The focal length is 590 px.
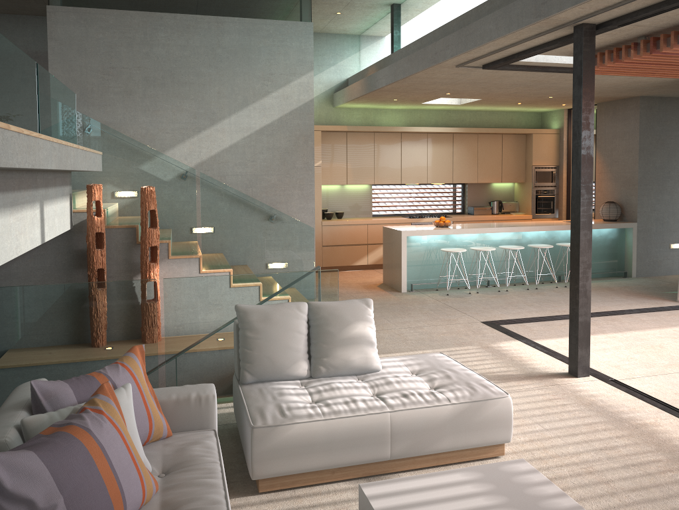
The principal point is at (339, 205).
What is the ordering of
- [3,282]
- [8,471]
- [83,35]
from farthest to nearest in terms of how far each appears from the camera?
1. [83,35]
2. [3,282]
3. [8,471]

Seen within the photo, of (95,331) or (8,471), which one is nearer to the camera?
(8,471)

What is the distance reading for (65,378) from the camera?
4139 mm

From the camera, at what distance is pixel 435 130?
10.7m

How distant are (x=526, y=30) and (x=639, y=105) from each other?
5.50 metres

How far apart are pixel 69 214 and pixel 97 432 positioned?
163 inches

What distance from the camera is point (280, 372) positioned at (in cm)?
378

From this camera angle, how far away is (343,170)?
34.6ft

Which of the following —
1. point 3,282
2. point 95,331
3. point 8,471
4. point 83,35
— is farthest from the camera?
point 83,35

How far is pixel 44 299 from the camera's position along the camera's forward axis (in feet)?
13.4

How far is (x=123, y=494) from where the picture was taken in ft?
7.04

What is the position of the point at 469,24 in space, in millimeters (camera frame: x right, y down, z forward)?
(1287, -1793, 5818)

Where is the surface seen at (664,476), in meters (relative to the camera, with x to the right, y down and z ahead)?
(1.86, 1.54, 3.34)

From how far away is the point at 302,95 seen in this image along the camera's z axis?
314 inches

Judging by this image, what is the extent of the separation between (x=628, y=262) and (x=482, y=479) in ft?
26.1

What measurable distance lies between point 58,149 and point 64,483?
2411mm

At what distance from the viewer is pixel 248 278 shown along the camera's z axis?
4452 mm

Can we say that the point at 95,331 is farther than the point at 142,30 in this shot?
No

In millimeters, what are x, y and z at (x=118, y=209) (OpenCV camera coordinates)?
(-2330, 40, 6173)

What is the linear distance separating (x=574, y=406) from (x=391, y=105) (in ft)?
23.4

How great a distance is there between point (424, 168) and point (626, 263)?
379 centimetres

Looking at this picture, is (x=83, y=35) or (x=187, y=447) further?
(x=83, y=35)

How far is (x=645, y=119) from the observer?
952 cm
